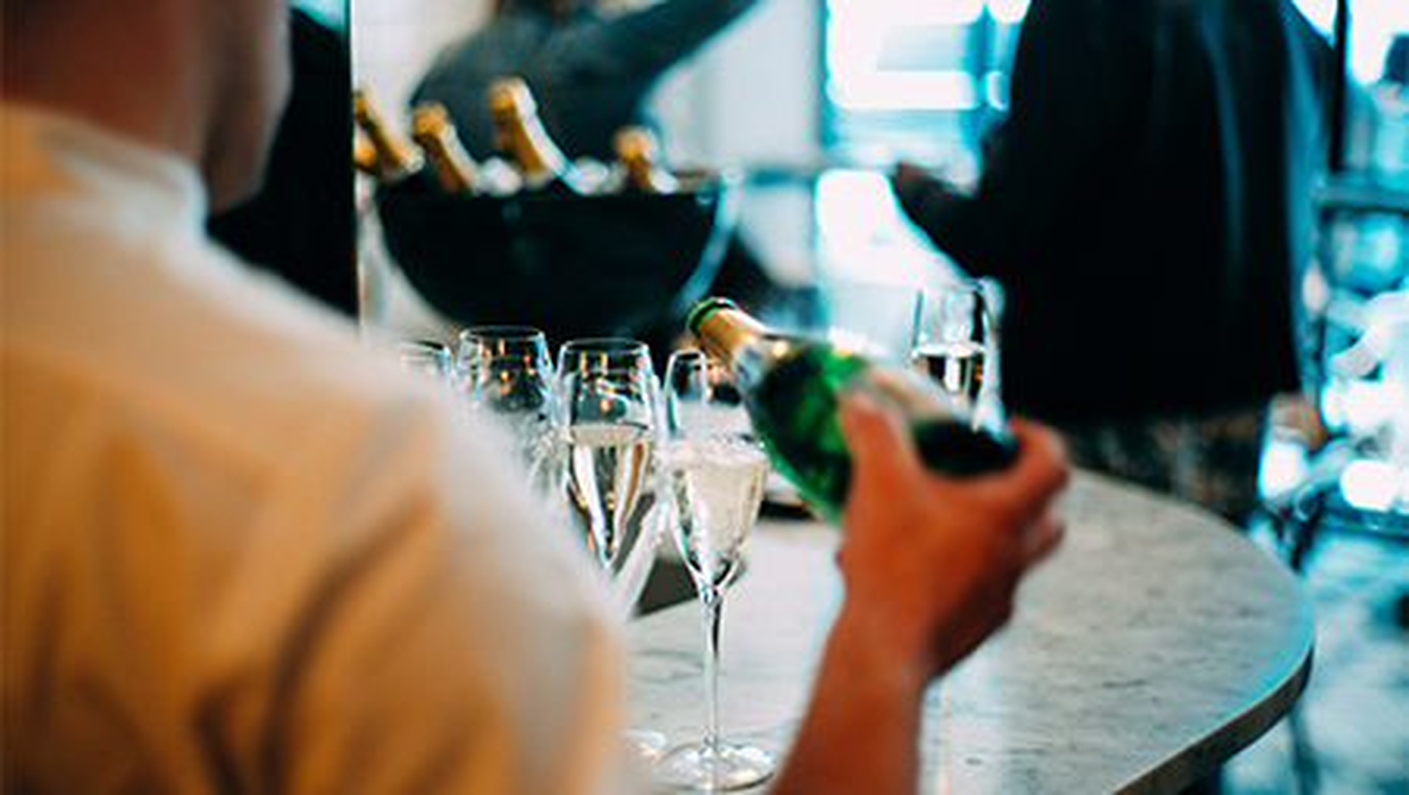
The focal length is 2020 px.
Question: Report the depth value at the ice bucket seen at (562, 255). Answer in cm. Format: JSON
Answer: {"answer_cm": 167}

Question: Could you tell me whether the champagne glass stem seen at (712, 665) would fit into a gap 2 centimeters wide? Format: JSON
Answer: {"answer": true}

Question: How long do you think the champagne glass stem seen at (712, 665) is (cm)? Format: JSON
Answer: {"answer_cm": 10}

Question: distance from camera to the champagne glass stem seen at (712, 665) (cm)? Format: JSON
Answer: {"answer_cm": 114}

